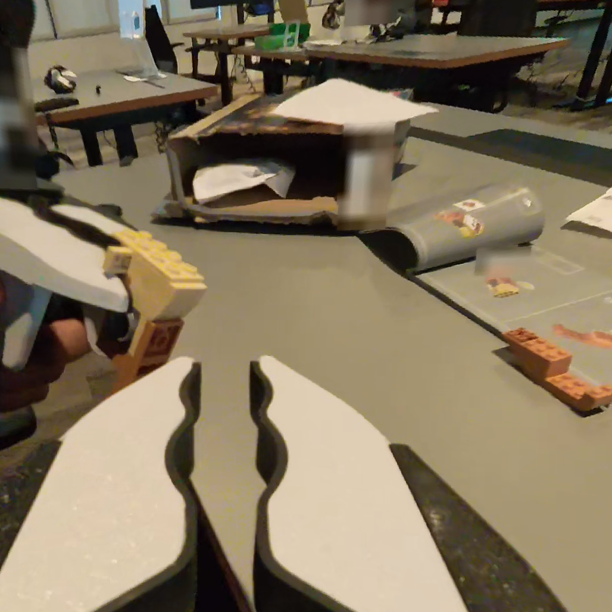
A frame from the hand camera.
Taking depth into account, what's the distance between point x=26, y=214 and point x=49, y=264, in cm?
Answer: 3.7 cm
Depth of point x=94, y=387 from the viewer, in cm?
Answer: 45.0 cm
Q: distance between point x=587, y=306 and point x=368, y=389, in cm?
Answer: 18.9 cm
Which is more close to camera, point x=368, y=389 or point x=26, y=214?
Answer: Point x=26, y=214
Need to know the nearer one: point x=305, y=43 or point x=587, y=306.
Answer: Point x=587, y=306
